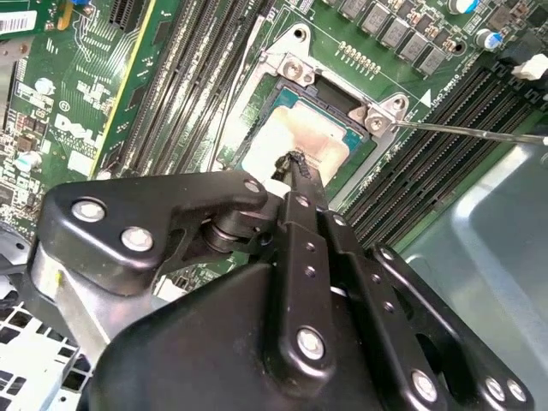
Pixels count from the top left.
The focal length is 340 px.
3D dist pixel x=408, y=26 to pixel x=253, y=143 = 83 millimetres
shallower of pixel x=342, y=395 and pixel x=532, y=354 = pixel x=342, y=395
camera range to pixel x=74, y=376 = 230 millimetres
estimated depth of pixel x=408, y=26 = 139 millimetres
distance from camera to pixel x=253, y=143 = 165 millimetres
camera-nearest of pixel x=527, y=323 and pixel x=263, y=345 = pixel x=263, y=345
